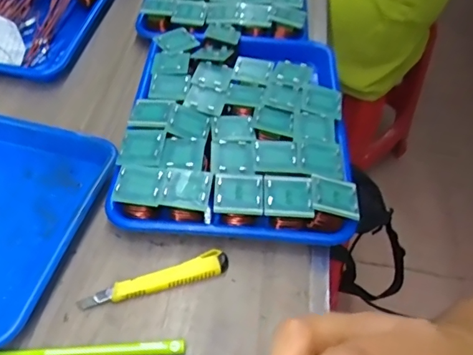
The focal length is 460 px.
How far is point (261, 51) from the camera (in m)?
0.512
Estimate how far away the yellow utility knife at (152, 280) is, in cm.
42.7
